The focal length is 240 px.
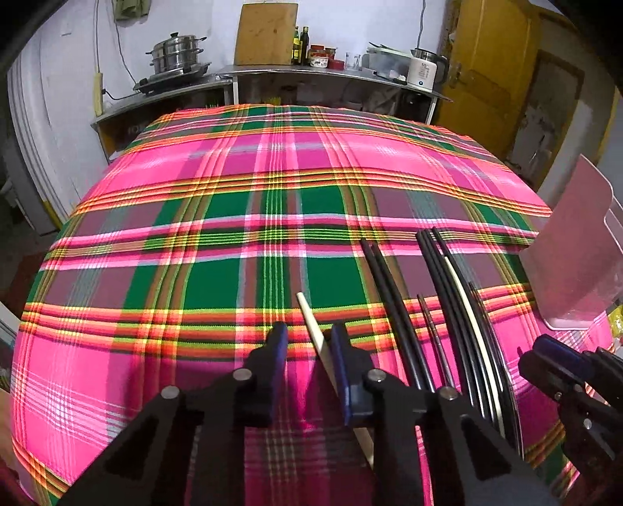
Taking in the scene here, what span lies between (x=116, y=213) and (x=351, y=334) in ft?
0.773

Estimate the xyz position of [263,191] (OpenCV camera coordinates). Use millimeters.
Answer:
(-38, -66, 197)

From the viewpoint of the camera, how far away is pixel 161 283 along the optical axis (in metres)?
0.138

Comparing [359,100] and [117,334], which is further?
[359,100]

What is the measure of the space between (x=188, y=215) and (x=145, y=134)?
1.029 ft

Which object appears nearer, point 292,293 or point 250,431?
point 250,431

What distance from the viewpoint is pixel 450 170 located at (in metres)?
0.268

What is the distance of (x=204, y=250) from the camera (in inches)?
6.13

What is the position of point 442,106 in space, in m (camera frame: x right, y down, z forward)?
(0.788, -0.939, 0.999)

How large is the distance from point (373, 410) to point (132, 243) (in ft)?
0.645

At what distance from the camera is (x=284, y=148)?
250 millimetres

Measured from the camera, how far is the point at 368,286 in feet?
0.490

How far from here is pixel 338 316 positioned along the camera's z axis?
0.135 metres

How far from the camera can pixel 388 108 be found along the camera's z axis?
120.8 centimetres

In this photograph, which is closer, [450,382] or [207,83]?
[450,382]

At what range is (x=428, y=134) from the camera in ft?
1.231

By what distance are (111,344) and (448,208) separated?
0.990 feet

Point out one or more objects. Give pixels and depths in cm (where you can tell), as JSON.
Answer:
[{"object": "kettle", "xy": [423, 72]}, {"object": "cloth", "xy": [234, 241], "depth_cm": 16.2}, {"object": "pale chopstick", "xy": [312, 317], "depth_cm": 13.4}]
